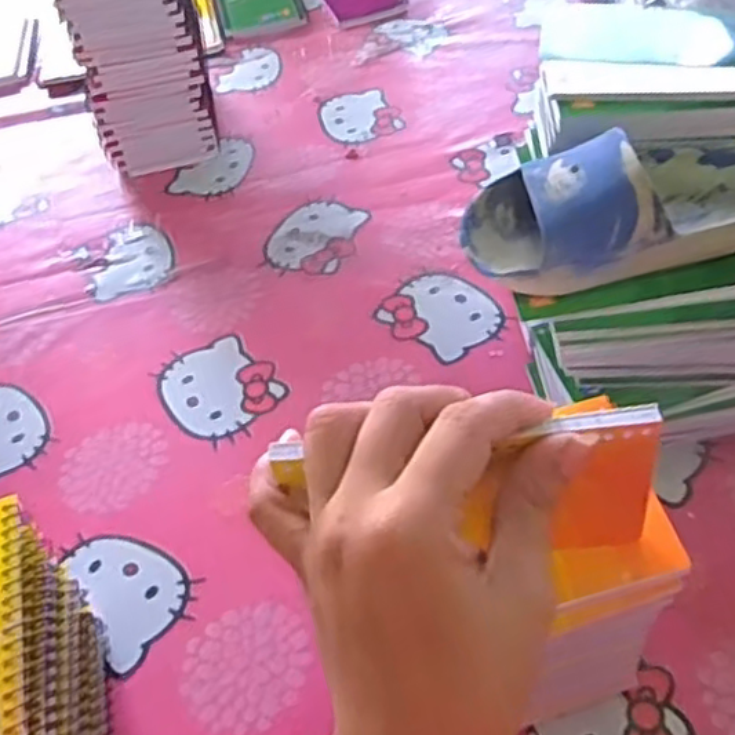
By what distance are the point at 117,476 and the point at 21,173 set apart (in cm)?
35.4

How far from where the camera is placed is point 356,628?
10.01 inches

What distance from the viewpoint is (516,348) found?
1.911 feet

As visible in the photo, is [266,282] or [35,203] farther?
[35,203]

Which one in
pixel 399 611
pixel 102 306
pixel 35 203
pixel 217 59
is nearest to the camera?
pixel 399 611

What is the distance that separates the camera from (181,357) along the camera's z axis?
608 mm

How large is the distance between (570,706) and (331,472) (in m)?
0.24

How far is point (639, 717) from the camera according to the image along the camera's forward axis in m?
0.44

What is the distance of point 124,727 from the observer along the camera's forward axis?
1.534 feet

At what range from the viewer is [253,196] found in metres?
0.70

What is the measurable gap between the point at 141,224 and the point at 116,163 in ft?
0.24

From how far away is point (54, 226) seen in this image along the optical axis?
2.321ft

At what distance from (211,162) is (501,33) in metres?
0.34

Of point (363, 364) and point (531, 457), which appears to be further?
point (363, 364)

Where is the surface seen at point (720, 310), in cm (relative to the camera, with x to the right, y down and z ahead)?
(19.0, -3.3, 44.8)

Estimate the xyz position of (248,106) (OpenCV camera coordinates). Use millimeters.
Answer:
(-115, -255, 784)

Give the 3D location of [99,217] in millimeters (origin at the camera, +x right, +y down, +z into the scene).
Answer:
(-229, -133, 711)

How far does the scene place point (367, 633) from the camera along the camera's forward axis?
9.88 inches

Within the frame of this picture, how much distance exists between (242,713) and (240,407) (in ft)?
0.61

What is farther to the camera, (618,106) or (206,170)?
(206,170)

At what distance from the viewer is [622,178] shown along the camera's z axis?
41.6cm

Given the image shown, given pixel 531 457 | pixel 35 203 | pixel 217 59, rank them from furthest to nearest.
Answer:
pixel 217 59, pixel 35 203, pixel 531 457

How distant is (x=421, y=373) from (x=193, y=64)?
1.081ft
